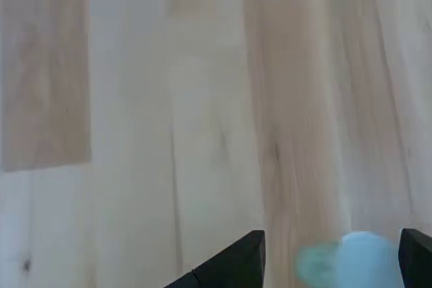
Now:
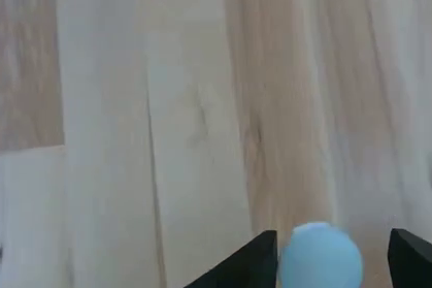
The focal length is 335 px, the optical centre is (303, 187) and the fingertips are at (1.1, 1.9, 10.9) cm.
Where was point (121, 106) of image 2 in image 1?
[145, 126]
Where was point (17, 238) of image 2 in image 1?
[43, 249]
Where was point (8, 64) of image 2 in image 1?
[41, 88]
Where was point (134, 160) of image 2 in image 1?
[157, 177]
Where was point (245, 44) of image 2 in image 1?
[265, 69]
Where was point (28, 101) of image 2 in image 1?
[58, 121]
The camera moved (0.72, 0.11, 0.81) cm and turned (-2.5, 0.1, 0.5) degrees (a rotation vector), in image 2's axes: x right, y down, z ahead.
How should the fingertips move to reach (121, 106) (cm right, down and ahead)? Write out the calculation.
In image 1: (145, 126)
Lens distortion: small
With the camera's turn undone = (145, 126) rotated by (2.5, -0.1, -0.5) degrees = (142, 112)
Parallax in x = 142 − 121 = 21 px
Pixels from centre = 142 − 303 = -161 px
Depth = (focal length × move right − pixels from centre × move ahead) / parallax = (335 × 0.72 − (-161) × 0.81) / 21 = (241.2 − (-130.41)) / 21 = 371.61 / 21 = 17.7 cm
Right of the camera ≈ -9.8 cm
Down from the camera ≈ -4.3 cm
Offset = (right, down, depth) − fingertips = (-9.8, -4.3, 17.7) − (1.1, 1.9, 10.9) = (-10.9, -6.2, 6.8) cm
Between the fingers? no
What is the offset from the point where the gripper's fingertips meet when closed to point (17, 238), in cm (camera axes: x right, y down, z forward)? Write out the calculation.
In image 1: (43, 249)
Lens distortion: small
With the camera's turn undone = (43, 249) rotated by (2.5, -0.1, -0.5) degrees = (44, 236)
Parallax in x = 44 − 17 = 27 px
Pixels from centre = 44 − 303 = -259 px
Depth = (focal length × move right − pixels from centre × move ahead) / parallax = (335 × 0.72 − (-259) × 0.81) / 27 = (241.2 − (-209.79)) / 27 = 450.99 / 27 = 16.7 cm
Right of the camera ≈ -14.5 cm
Down from the camera ≈ 2.6 cm
Offset = (right, down, depth) − fingertips = (-14.5, 2.6, 16.7) − (1.1, 1.9, 10.9) = (-15.6, 0.7, 5.8) cm
Between the fingers? no
